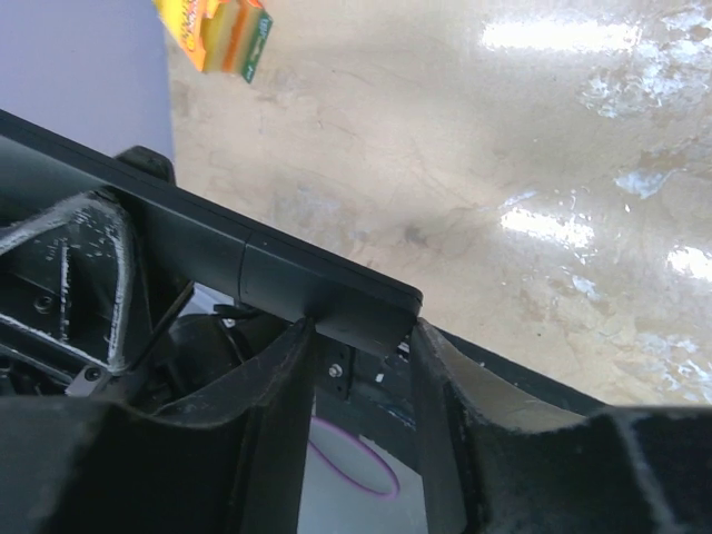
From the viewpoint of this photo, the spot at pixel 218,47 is 40.8 centimetres away.
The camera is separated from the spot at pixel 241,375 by 9.3 centimetres.
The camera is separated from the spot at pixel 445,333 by 35.7 centimetres.
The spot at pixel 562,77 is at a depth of 25.3 centimetres.
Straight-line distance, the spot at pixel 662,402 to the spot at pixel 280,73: 39.8 centimetres.
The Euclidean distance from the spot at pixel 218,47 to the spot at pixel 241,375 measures 40.8 centimetres.
